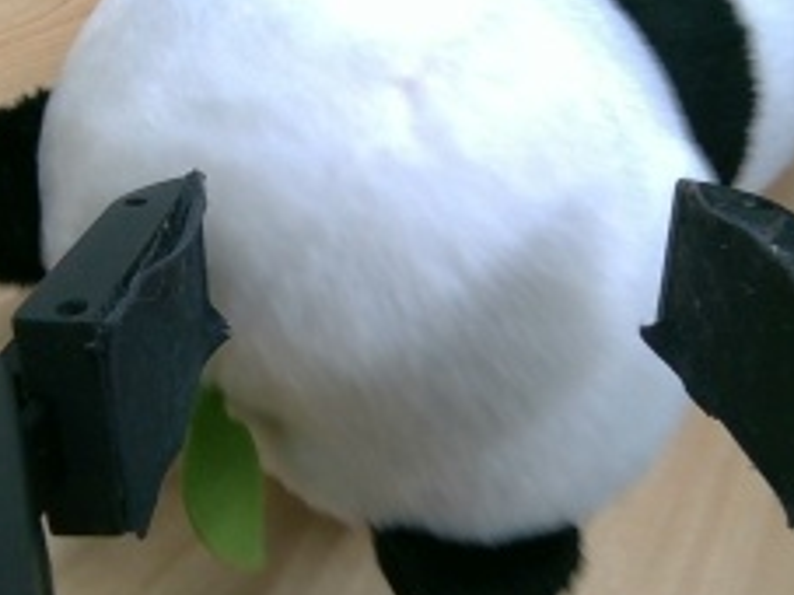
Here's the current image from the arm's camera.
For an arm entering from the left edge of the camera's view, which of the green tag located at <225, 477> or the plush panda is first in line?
the green tag

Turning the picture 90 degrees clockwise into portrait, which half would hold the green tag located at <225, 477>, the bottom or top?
top

